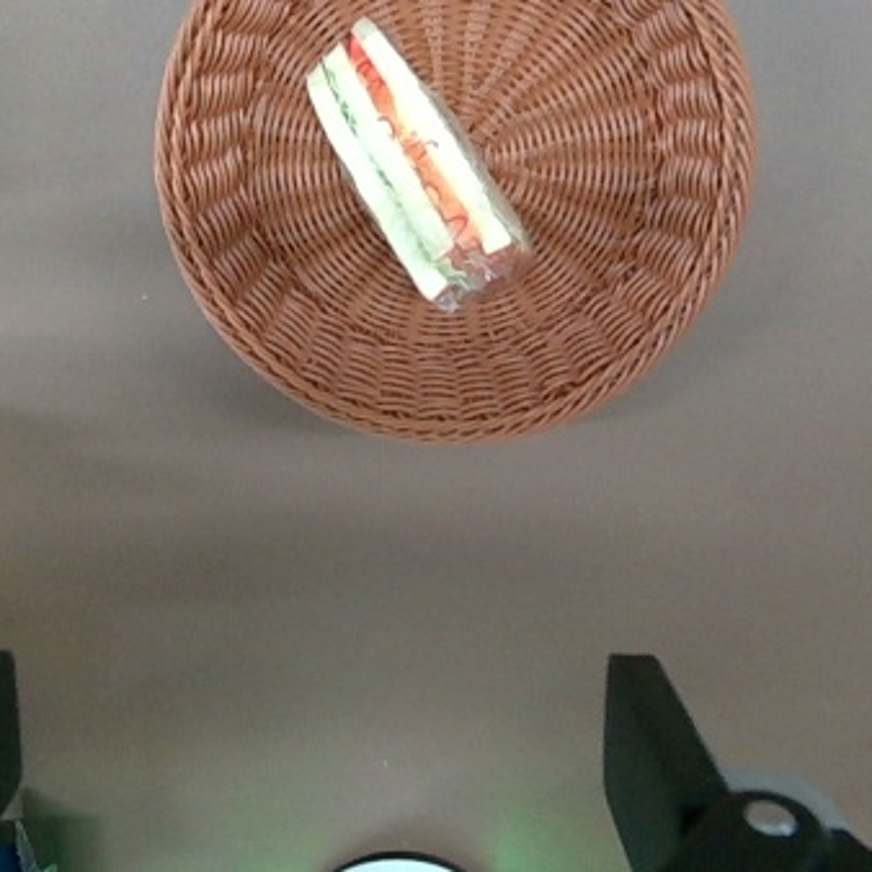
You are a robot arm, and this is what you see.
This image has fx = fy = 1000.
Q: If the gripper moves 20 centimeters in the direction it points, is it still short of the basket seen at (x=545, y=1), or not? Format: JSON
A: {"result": true}
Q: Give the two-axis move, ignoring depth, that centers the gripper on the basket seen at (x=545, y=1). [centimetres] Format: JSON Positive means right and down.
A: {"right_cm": 9.0, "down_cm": -16.8}
